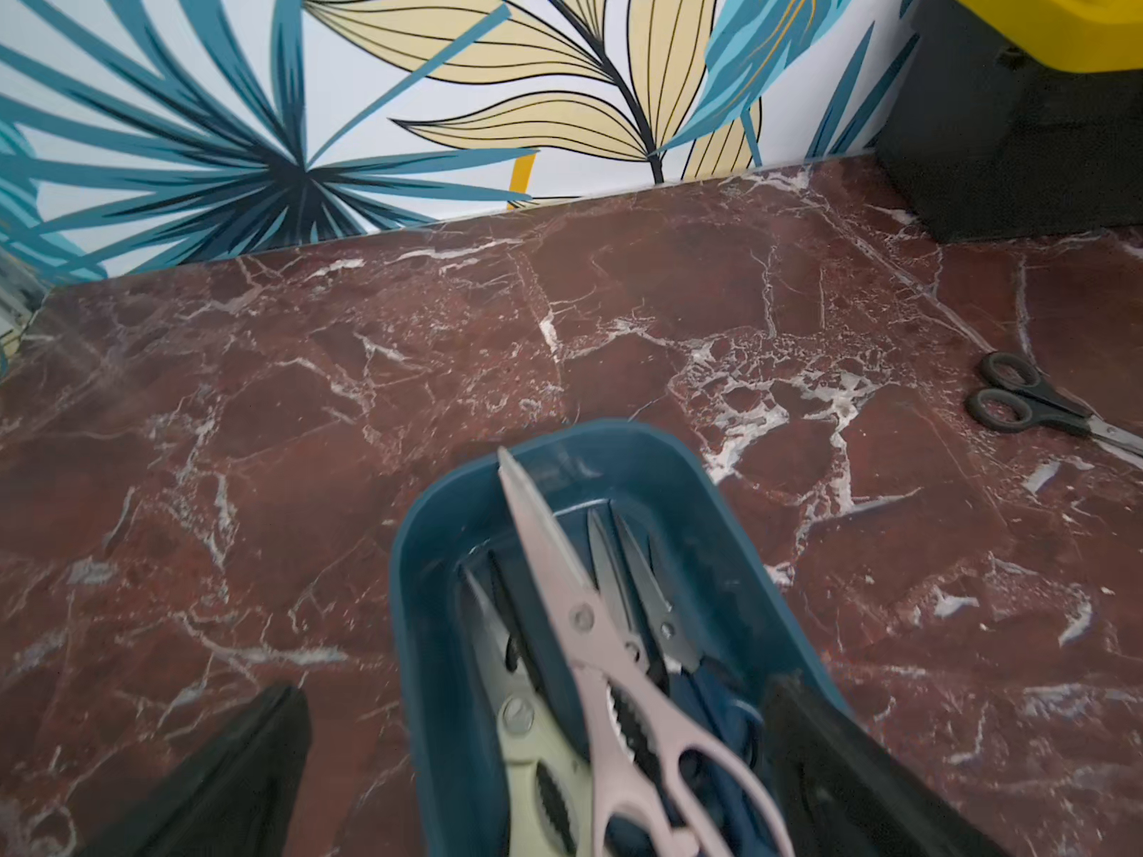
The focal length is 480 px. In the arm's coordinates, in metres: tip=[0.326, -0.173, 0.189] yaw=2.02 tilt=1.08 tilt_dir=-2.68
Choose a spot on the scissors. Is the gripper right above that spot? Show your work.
Scissors: pixel (1019, 391)
Going straight down, the gripper lands at: (542, 748)
Error right in the picture ≈ 0.325 m
Error up in the picture ≈ 0.193 m
Picture right, in the arm's axes = (cos(yaw), sin(yaw)) = (cos(2.02), sin(2.02)) = (-0.434, 0.901)
Picture up, in the arm's axes = (-sin(yaw), cos(yaw)) = (-0.901, -0.434)
Move = error right × picture right + error up × picture up = 0.325 × (-0.434, 0.901) + 0.193 × (-0.901, -0.434) = (-0.315, 0.209) m
Goal = tip + move = (0.326, -0.173) + (-0.315, 0.209) = (0.011, 0.036) m
Distance to move = √((-0.315)² + 0.209²) = 0.378 m
Lined up (within 0.02 m)? 0.378 ≥ 0.02, so no
